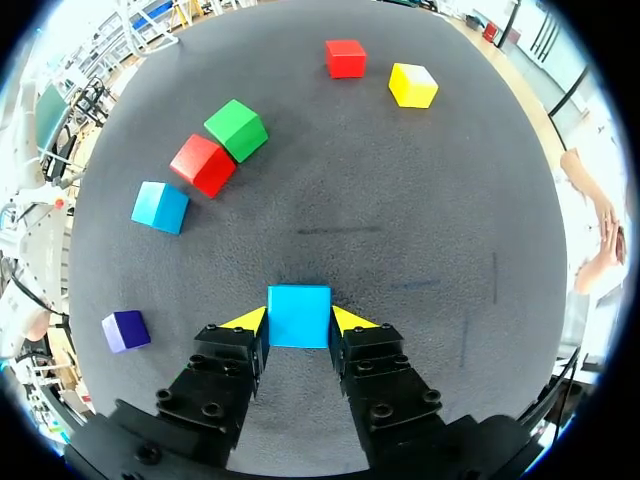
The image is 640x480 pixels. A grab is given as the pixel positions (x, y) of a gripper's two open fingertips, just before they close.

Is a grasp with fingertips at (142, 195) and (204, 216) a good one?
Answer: Yes

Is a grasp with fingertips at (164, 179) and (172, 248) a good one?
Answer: Yes

